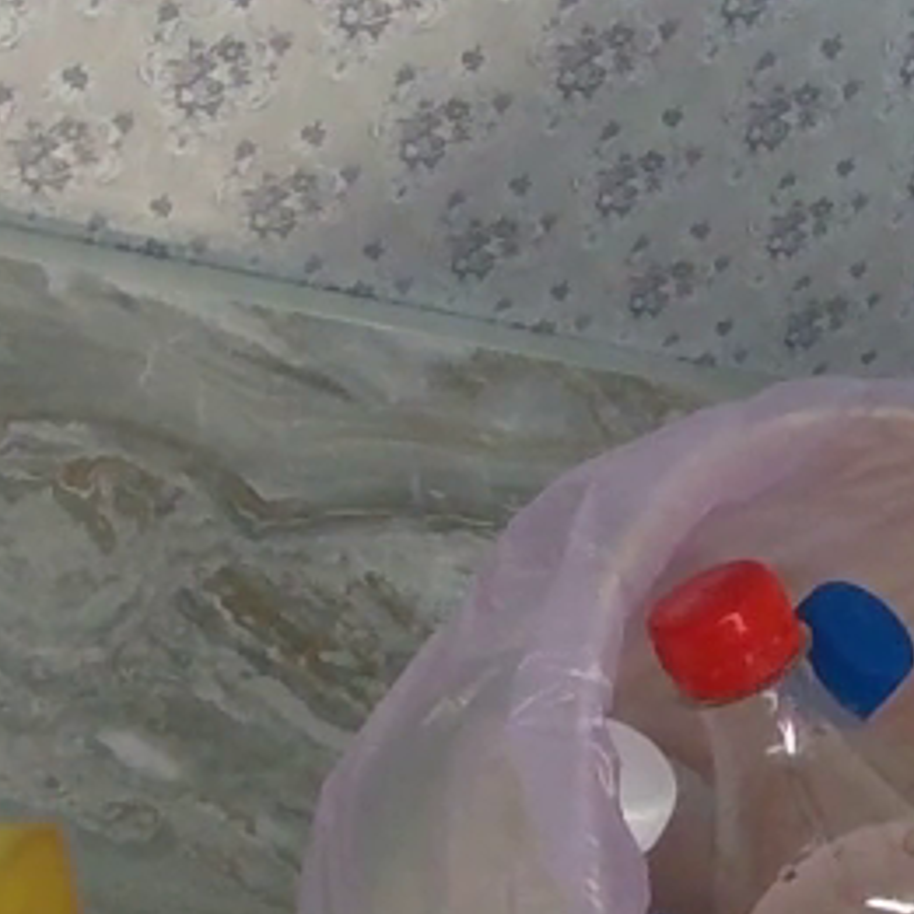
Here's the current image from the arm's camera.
Could you tell me the width of the red cap seen at column 730, row 635, in centimeters? No need to be exact. 3
In this picture, how far from the camera is the red cap seen at column 730, row 635, in centimeters? No need to be exact. 28
